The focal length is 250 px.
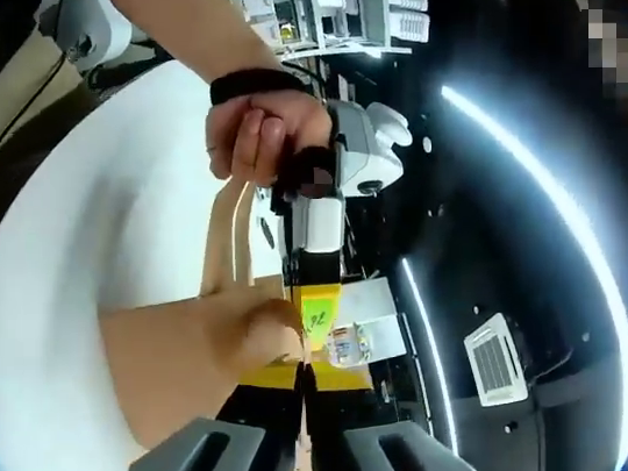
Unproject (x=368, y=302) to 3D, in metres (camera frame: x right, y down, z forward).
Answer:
(1.111, 1.367, 4.805)

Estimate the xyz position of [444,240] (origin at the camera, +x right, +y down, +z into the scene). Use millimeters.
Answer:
(1769, 46, 2994)

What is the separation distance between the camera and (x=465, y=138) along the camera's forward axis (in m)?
2.192

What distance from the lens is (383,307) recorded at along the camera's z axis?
475.5 centimetres

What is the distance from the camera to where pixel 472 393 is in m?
2.213

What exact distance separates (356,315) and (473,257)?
110.64 inches

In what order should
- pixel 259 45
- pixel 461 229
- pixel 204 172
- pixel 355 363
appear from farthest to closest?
pixel 355 363, pixel 461 229, pixel 204 172, pixel 259 45

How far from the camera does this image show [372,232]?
5.212 m

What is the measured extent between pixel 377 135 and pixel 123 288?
0.735 feet

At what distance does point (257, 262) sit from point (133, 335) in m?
0.434

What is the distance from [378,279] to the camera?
508.9cm

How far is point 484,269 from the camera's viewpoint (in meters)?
2.219

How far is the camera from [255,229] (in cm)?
56.5

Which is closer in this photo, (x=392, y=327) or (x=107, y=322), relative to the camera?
(x=107, y=322)

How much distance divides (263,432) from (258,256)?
0.521 metres

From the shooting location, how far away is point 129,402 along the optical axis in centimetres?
9.4

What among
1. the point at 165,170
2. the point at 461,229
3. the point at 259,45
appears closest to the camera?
the point at 259,45

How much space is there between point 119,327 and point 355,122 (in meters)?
0.211

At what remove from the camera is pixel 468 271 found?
252.4 centimetres

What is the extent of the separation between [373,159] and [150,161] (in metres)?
0.201

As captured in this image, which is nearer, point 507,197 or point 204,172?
point 204,172

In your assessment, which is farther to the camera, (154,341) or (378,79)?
(378,79)

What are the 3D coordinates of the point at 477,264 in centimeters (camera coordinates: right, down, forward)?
(186.2, 30.6, 233.8)
